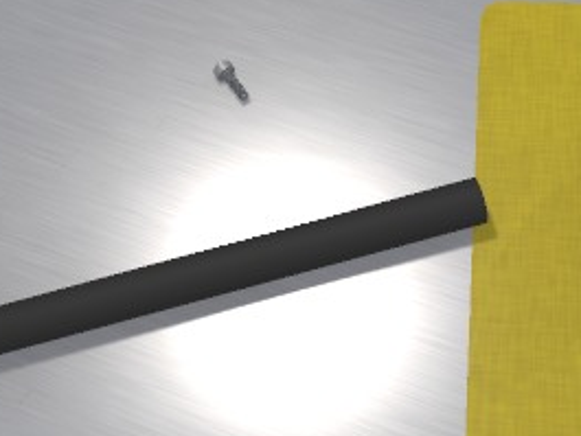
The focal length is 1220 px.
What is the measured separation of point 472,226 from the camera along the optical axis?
63.7 cm

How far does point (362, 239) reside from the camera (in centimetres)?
62.5

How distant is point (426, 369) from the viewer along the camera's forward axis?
2.033 feet

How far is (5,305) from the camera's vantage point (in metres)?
0.631

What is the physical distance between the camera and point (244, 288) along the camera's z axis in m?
0.634
